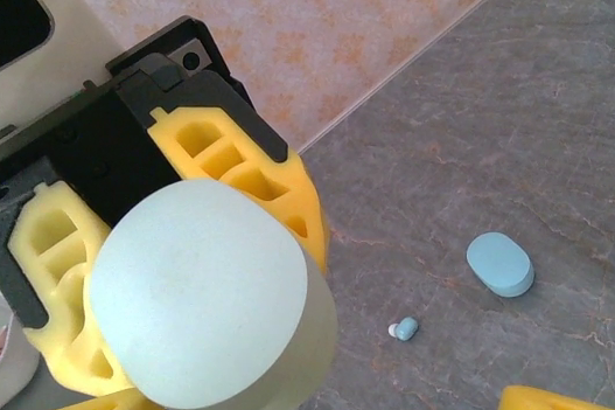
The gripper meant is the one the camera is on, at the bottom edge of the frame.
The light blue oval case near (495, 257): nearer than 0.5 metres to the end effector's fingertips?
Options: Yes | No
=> Yes
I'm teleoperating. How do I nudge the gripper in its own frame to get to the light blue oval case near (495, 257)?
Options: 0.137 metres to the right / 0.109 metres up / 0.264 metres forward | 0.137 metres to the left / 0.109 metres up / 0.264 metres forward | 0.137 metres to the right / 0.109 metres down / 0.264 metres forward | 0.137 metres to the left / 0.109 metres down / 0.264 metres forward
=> 0.137 metres to the right / 0.109 metres down / 0.264 metres forward
